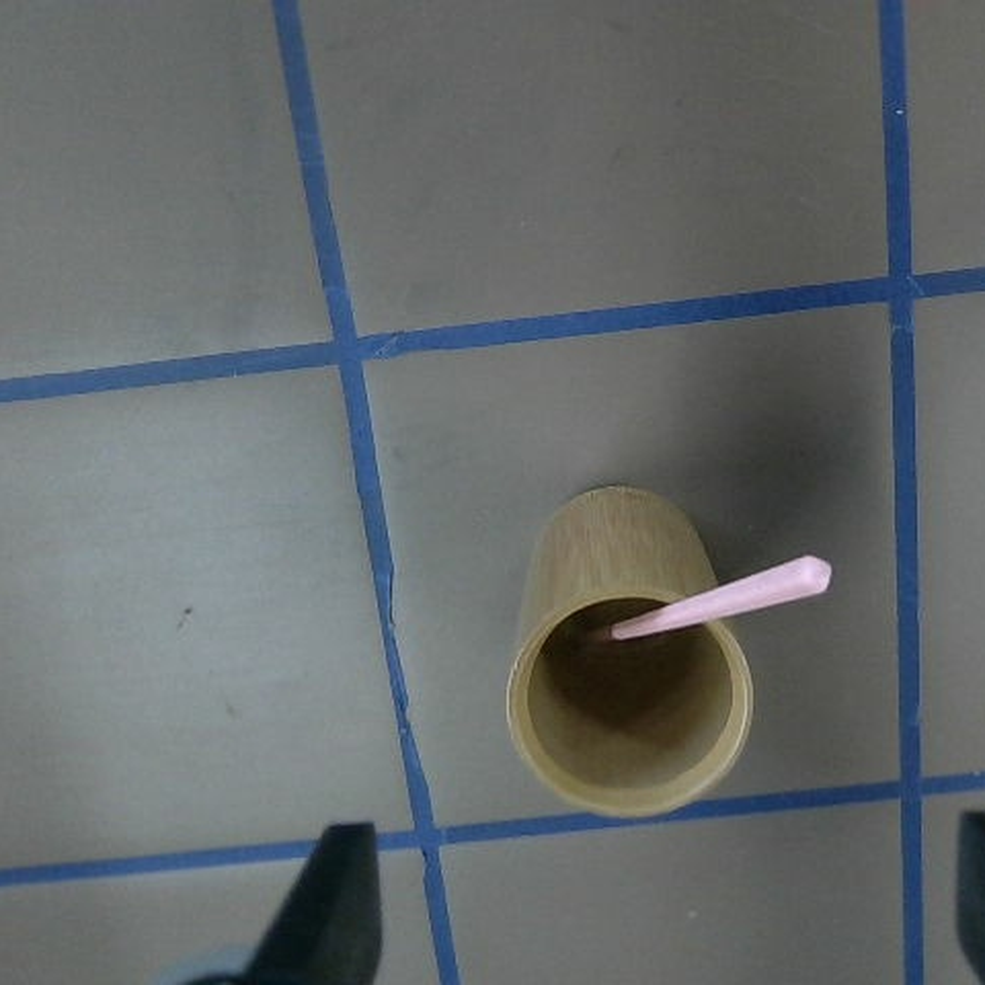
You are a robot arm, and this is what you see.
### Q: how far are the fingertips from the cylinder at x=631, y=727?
21.5 centimetres in a straight line.

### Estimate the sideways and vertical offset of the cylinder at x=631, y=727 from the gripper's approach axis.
The gripper should go 0.3 centimetres to the right and 5.3 centimetres down.

